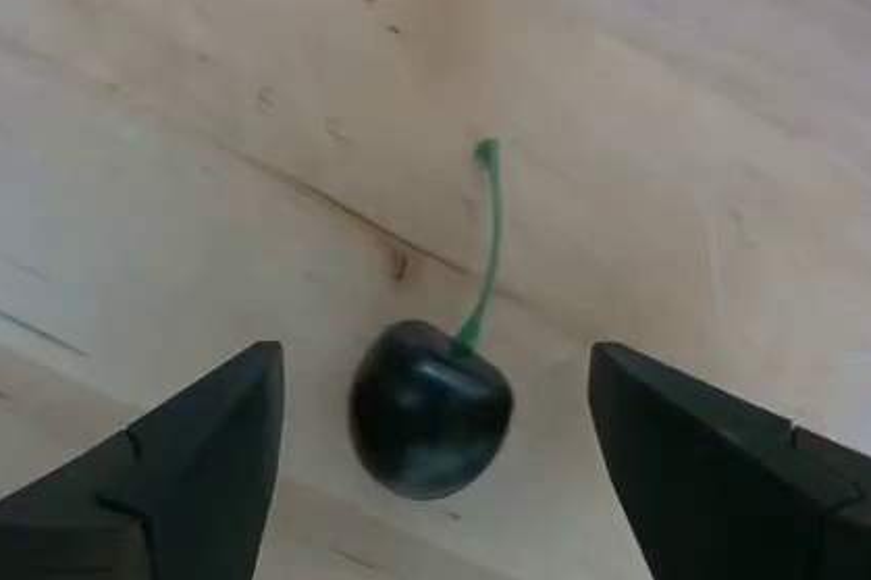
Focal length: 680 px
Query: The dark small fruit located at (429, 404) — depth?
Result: About 9.6 cm from the camera.
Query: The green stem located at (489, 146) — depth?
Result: About 11.0 cm from the camera.
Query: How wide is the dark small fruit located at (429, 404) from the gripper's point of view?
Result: 2.3 cm or so.
